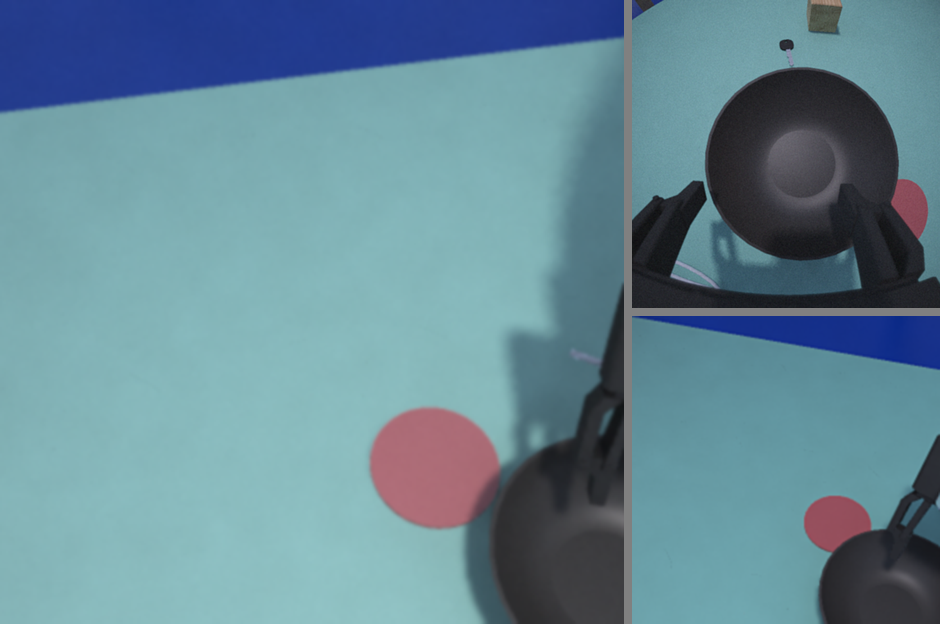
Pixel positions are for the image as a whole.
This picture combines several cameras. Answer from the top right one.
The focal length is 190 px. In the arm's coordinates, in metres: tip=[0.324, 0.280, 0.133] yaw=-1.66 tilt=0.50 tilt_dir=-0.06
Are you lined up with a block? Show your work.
Block: at (823, 15)
Spot straight below the gripper: (776, 190)
Offset right in the picture ≈ 0.055 m
Offset up in the picture ≈ 0.217 m
Picture right, in the arm's axes = (cos(yaw), sin(yaw)) = (cos(-1.66), sin(-1.66)) = (-0.089, -0.996)
Picture up, in the arm's axes = (-sin(yaw), cos(yaw)) = (0.996, -0.089)
Move = offset right × picture right + offset up × picture up = 0.055 × (-0.089, -0.996) + 0.217 × (0.996, -0.089) = (0.211, -0.074) m
New position = tip + move = (0.324, 0.280) + (0.211, -0.074) = (0.535, 0.206) m
Length of the move = √(0.211² + (-0.074)²) = 0.224 m
Lined up (within 0.02 m)? 0.224 ≥ 0.02, so no
